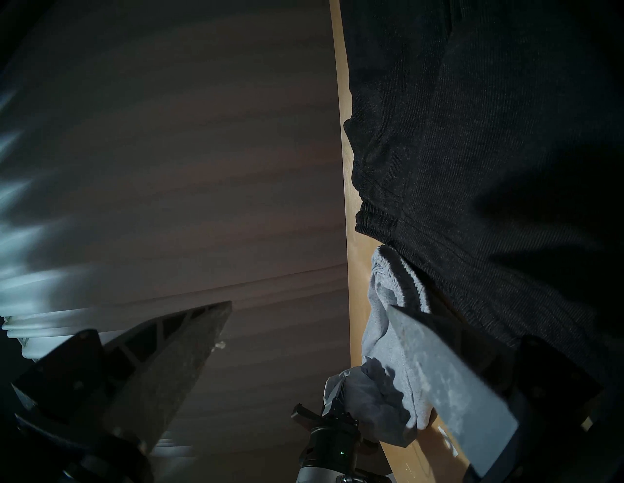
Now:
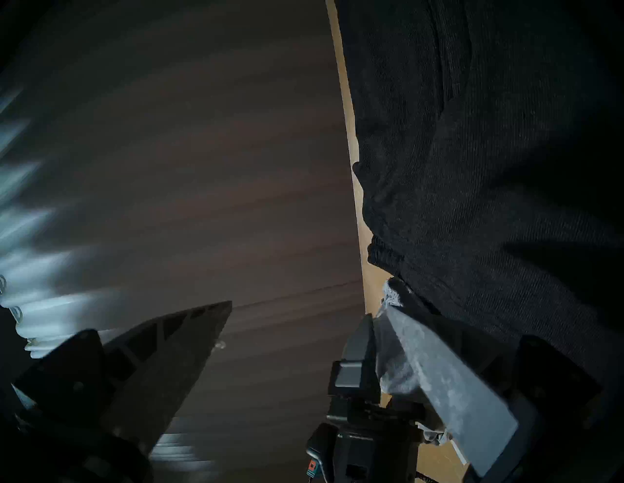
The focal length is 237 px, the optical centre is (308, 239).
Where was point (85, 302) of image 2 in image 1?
[58, 279]
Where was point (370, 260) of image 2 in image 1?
[358, 229]
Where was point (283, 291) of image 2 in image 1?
[264, 273]
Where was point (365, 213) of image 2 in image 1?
[355, 178]
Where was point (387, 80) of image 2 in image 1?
[387, 23]
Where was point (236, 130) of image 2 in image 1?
[220, 99]
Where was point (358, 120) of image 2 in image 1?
[352, 71]
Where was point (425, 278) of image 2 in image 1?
[425, 235]
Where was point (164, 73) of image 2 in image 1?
[149, 38]
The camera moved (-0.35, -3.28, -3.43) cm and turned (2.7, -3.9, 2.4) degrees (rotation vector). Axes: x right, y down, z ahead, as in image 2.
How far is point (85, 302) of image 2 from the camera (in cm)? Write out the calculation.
Same point in image 1: (58, 279)
Lens distortion: too large to triangulate
Depth ≈ 100.1 cm
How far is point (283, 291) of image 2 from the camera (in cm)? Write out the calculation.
Same point in image 1: (264, 273)
Lens distortion: small
Without the rotation = (264, 273) rotated by (-2.7, 3.9, -2.4) degrees = (282, 286)
Shift in y = 286 − 291 = -5 px, too small to triangulate
Depth ≈ 112.6 cm
